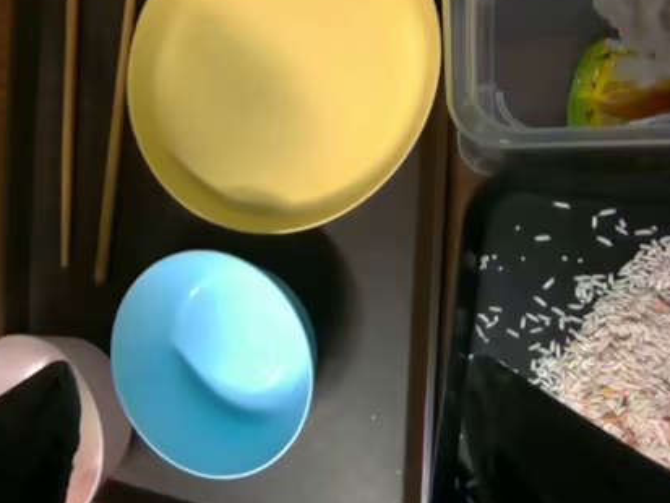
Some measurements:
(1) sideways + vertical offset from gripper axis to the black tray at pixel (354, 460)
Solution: 51mm right, 177mm down
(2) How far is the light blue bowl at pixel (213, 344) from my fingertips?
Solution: around 238mm
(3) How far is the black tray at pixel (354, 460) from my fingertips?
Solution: around 231mm
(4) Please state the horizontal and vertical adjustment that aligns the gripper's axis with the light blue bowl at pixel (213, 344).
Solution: 31mm left, 138mm down
